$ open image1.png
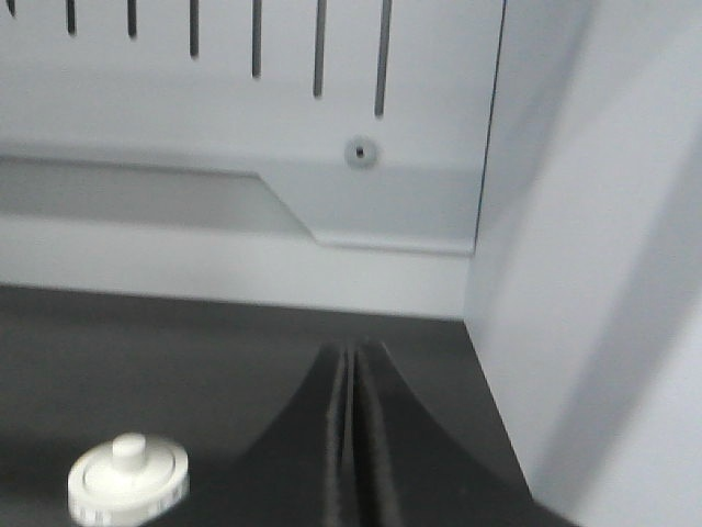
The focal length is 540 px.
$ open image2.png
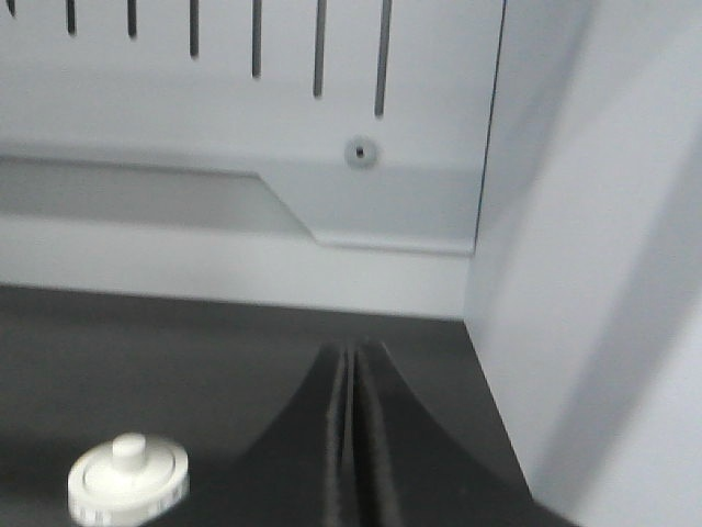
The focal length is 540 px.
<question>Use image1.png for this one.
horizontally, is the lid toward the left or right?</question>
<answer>Left</answer>
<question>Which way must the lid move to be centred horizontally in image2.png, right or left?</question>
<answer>Right</answer>
